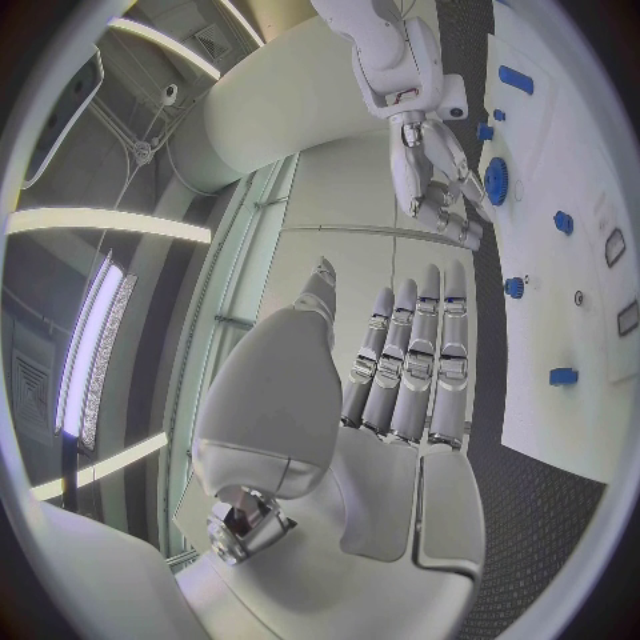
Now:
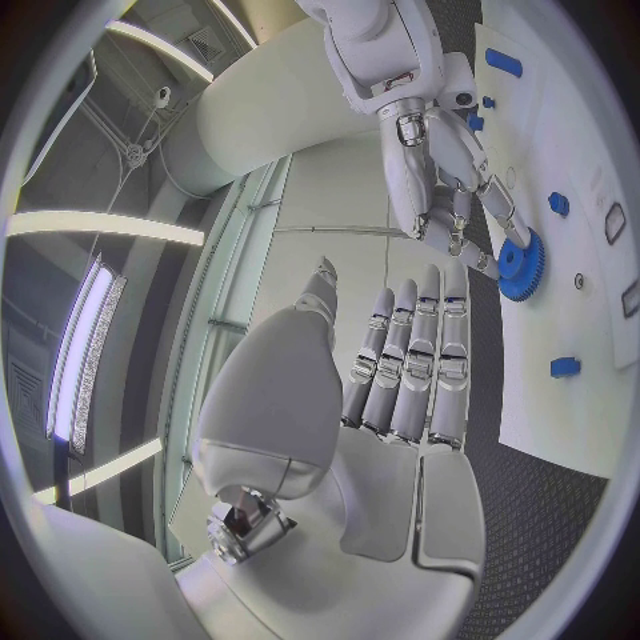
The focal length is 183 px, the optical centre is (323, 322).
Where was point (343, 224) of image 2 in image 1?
[350, 224]
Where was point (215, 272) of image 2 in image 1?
[221, 269]
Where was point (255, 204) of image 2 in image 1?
[261, 202]
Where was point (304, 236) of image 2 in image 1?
[311, 235]
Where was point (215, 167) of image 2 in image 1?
[222, 164]
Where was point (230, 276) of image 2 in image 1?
[236, 273]
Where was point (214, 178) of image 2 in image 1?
[221, 175]
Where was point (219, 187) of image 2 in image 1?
[226, 184]
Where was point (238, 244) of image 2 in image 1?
[244, 242]
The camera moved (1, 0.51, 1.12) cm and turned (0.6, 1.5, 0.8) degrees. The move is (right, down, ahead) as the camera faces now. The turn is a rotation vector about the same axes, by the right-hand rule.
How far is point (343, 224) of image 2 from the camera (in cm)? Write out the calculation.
Match in image 1: (350, 224)
Lens distortion: too large to triangulate
Depth ≈ 132.6 cm
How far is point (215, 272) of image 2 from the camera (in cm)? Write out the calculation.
Match in image 1: (221, 269)
Lens distortion: too large to triangulate
Depth ≈ 165.8 cm
